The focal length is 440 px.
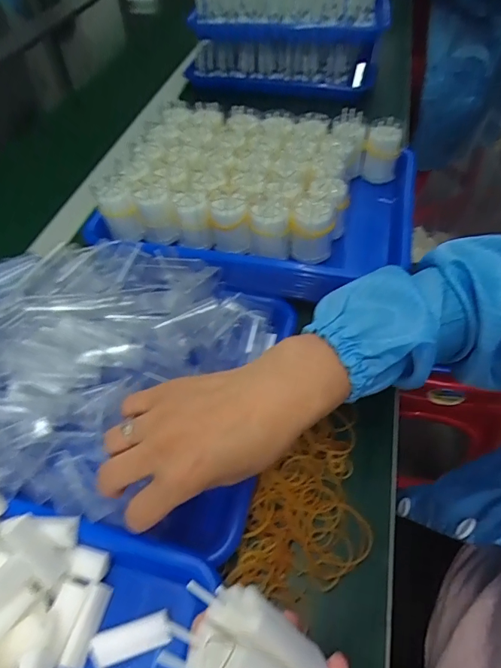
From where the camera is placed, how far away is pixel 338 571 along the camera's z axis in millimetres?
297

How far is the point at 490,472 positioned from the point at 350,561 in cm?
18.9

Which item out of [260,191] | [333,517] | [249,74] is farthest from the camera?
[249,74]

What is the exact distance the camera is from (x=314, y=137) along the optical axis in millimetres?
475

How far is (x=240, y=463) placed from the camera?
25.5cm

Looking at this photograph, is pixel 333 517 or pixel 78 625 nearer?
pixel 78 625

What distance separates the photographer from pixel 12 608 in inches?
10.11

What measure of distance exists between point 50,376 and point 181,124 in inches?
13.16

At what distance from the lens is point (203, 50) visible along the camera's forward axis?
751 millimetres

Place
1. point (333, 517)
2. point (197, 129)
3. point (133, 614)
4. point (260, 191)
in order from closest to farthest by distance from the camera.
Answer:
point (133, 614) < point (333, 517) < point (260, 191) < point (197, 129)

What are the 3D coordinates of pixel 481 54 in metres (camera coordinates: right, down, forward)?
(0.567, -0.685, 1.069)

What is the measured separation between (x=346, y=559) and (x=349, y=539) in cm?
1.3

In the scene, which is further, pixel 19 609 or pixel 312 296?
pixel 312 296

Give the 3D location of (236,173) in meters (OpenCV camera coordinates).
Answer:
(-0.014, -0.164, 0.444)

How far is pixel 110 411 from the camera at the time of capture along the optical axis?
34.2 centimetres

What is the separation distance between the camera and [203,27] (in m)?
0.73

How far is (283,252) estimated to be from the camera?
43.9 centimetres

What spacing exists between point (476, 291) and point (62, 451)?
0.32 meters

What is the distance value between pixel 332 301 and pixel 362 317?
0.096ft

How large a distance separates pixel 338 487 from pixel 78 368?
223 mm

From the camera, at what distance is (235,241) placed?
442mm

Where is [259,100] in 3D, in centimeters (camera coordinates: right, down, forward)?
(1.7, -41.7, 77.7)
